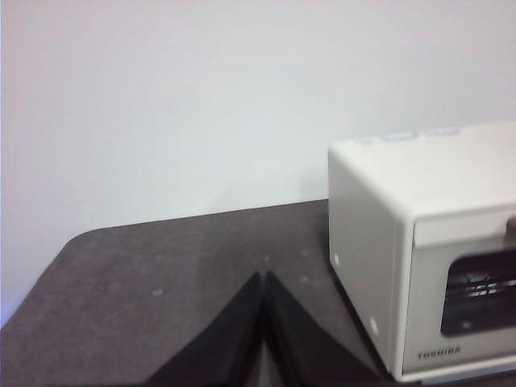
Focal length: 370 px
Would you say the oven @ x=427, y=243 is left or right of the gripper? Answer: right
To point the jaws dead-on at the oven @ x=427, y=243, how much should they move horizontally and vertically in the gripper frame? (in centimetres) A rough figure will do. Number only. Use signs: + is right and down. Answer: (12, 6)
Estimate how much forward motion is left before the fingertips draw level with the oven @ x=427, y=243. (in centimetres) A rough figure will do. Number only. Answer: 14
